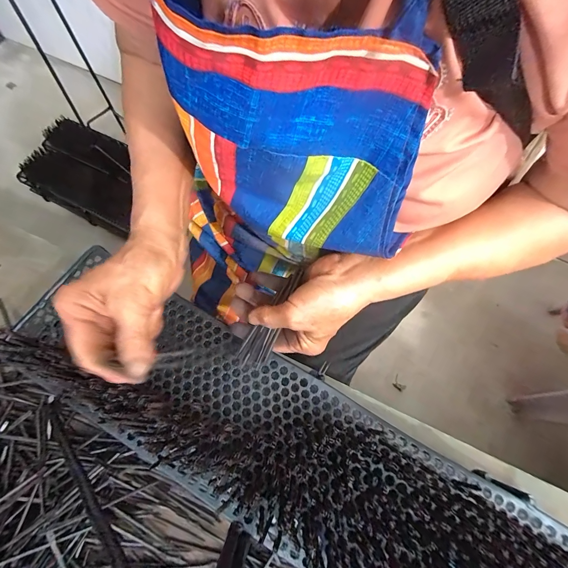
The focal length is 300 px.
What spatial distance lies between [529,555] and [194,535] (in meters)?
0.305

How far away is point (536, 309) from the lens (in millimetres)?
971

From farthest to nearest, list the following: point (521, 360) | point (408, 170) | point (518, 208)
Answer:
point (521, 360), point (518, 208), point (408, 170)

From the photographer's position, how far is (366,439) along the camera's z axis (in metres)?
0.283

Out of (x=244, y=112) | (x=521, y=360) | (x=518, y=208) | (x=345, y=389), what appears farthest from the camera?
(x=521, y=360)

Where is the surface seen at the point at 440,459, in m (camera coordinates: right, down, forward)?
(0.146, 0.163, 0.279)

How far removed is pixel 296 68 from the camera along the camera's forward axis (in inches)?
5.85

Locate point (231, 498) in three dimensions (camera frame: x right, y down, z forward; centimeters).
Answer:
(-4.7, 19.1, 26.7)

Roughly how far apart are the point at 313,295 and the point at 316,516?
0.191 m

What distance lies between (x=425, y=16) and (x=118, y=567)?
50.7 centimetres

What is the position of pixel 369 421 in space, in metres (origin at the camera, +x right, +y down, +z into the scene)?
(0.083, 0.133, 0.291)

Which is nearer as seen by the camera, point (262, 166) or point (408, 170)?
point (408, 170)

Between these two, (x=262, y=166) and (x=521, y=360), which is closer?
(x=262, y=166)

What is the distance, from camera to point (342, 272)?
0.253 metres

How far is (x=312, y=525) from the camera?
256 mm

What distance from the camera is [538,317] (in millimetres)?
961

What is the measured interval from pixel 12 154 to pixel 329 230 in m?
1.724

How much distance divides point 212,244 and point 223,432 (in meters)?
0.242

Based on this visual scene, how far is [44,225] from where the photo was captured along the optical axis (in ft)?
3.804

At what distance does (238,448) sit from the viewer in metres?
0.282

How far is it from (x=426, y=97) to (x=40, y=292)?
0.507 meters

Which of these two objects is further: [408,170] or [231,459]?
[231,459]

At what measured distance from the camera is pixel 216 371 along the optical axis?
1.003ft
